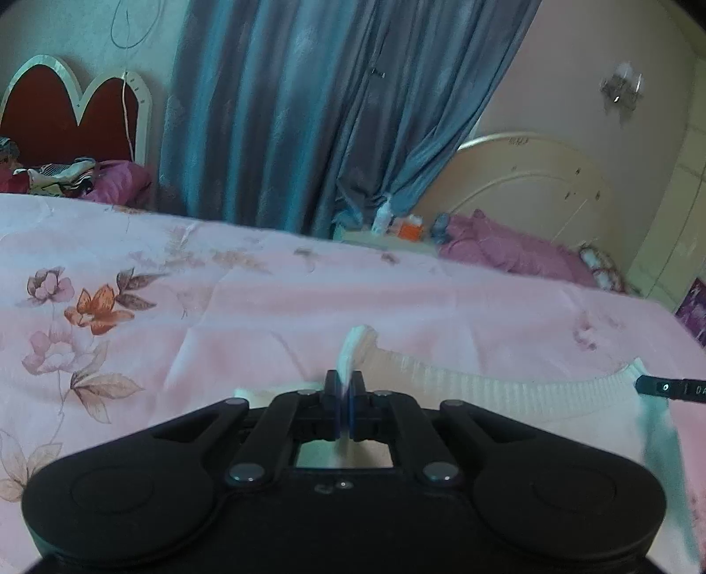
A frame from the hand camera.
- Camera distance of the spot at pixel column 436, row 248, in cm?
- 138.9 cm
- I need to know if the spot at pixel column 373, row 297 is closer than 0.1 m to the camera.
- No
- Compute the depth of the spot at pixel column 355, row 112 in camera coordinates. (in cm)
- 115.8 cm
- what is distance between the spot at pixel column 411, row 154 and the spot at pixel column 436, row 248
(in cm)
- 42.9 cm
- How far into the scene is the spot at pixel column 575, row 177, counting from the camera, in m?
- 1.433 m
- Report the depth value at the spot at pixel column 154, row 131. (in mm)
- 1098 mm
